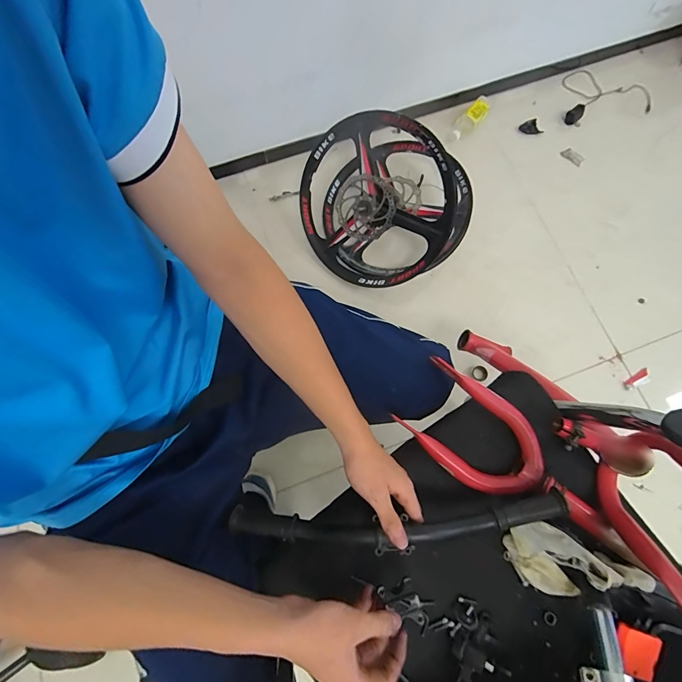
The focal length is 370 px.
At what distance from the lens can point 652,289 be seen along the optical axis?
1.077 meters

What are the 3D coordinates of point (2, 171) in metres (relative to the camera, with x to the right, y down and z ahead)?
(-0.187, -0.093, 0.204)

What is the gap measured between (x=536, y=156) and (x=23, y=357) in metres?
1.398

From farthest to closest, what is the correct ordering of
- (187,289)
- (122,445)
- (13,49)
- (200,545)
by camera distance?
(200,545)
(187,289)
(122,445)
(13,49)

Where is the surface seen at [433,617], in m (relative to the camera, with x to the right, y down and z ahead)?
(0.114, 0.342, 0.458)

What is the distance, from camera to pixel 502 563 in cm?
48.6

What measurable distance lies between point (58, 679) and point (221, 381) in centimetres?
93.0

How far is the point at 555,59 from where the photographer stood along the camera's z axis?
46.38 inches

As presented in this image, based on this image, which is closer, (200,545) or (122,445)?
(122,445)

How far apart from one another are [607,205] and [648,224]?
0.131 metres

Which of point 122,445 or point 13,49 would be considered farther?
point 122,445

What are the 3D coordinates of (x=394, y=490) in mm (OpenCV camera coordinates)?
(61, 169, 418)

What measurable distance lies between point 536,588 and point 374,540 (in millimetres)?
241

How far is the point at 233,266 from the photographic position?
32.9 cm

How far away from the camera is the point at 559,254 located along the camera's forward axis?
1131mm

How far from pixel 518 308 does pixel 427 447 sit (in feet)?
2.388

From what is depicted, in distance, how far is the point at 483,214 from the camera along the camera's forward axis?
3.793ft

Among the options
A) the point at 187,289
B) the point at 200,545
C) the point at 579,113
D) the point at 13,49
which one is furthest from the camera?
the point at 579,113

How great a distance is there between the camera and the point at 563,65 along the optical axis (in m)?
1.240

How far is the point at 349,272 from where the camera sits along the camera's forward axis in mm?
1041

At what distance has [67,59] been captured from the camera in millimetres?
189

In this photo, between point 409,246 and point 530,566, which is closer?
point 530,566

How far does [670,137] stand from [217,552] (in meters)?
1.720
